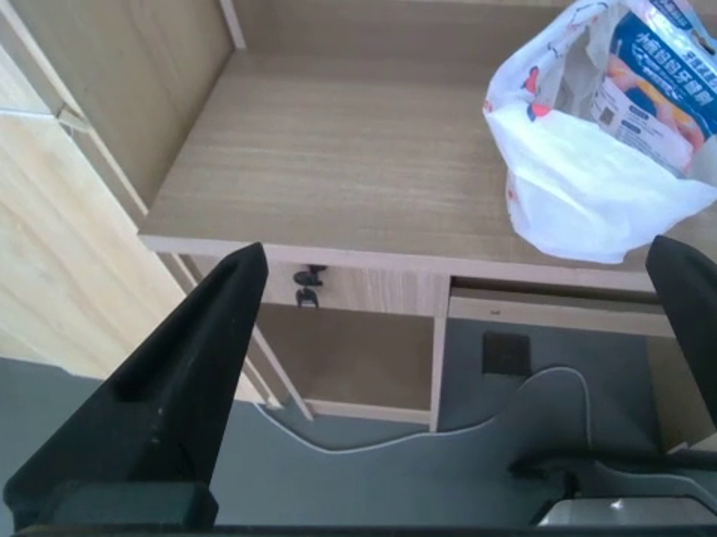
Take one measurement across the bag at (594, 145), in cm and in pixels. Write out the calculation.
Physical size ≈ 21.8 cm
Edge pixels: (511, 217), (715, 42)
Size in pixels = sqrt((715 - 511)^2 + (217 - 42)^2) = 269 px
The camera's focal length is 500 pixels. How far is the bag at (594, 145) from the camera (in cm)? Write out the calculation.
Distance = focal length * physical size / size in pixels = 500 * 21.8 / 269 = 40.5 cm
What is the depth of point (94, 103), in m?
0.464
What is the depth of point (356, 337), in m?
1.076
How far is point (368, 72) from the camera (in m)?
0.645
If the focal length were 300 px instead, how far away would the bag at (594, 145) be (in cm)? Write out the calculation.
Distance = focal length * physical size / size in pixels = 300 * 21.8 / 269 = 24.3 cm
